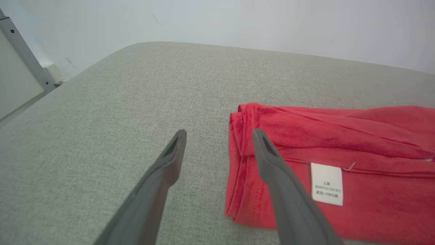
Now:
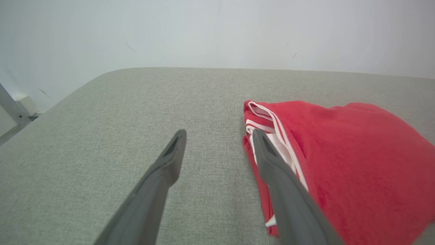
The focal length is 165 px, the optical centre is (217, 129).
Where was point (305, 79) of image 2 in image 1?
[348, 67]
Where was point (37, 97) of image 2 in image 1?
[62, 66]
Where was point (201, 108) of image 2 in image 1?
[233, 86]
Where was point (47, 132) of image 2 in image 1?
[73, 97]
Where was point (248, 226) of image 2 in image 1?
hidden
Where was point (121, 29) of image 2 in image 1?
out of view
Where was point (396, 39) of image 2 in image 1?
out of view
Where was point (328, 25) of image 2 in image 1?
[376, 11]
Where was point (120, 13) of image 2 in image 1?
out of view
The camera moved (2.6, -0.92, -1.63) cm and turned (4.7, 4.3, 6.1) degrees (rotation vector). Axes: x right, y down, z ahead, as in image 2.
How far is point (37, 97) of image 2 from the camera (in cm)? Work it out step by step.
Same point in image 1: (62, 66)
Lens distortion: too large to triangulate
Estimated depth ≈ 69.4 cm
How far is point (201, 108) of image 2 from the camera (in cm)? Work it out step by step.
Same point in image 1: (233, 86)
Lens distortion: small
Corrected for the turn = (233, 86) rotated by (-4.7, -4.3, -6.1) degrees = (217, 100)
Shift in x = 217 - 201 = 16 px
Pixels from centre = 217 - 217 = 0 px
Depth = (focal length × move right - pixels from centre × move ahead) / shift = (165 × 2.6 - 0 × (-1.63)) / 16 = (429 - 0) / 16 = 429 / 16 = 26.8 cm
